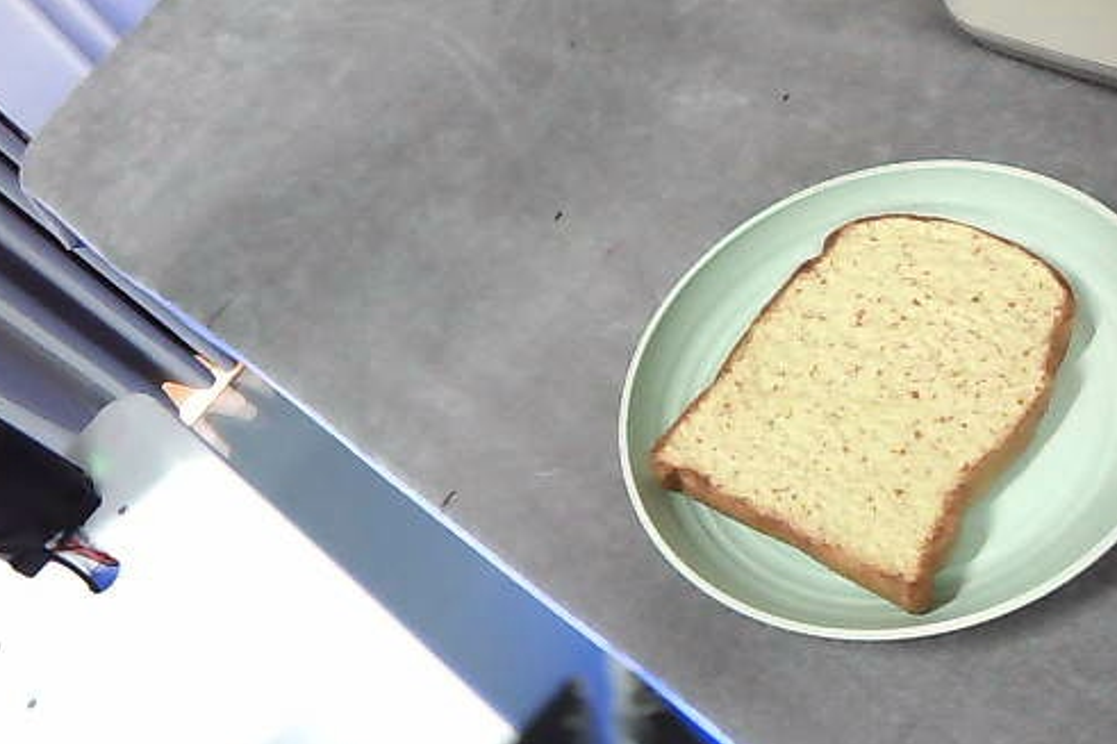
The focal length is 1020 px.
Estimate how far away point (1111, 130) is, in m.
0.403
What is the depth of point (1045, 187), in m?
0.375
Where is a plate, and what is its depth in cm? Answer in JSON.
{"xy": [1077, 490], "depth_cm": 34.4}
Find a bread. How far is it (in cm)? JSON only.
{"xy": [890, 381], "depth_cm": 36.8}
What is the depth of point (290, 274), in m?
0.567
